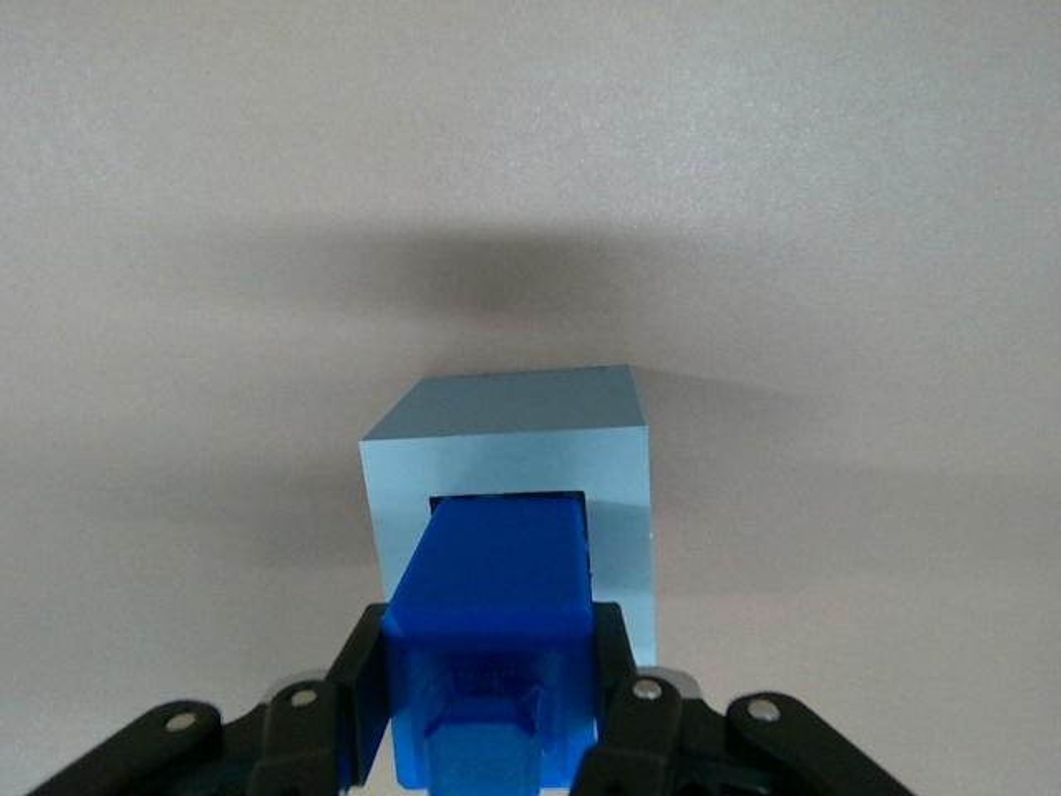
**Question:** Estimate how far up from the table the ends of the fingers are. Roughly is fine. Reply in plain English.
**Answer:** The drop is 130mm.

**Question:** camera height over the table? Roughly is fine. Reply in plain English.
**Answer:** It's 263mm up.

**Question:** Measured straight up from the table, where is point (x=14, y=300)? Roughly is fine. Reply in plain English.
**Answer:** It's 0mm up.

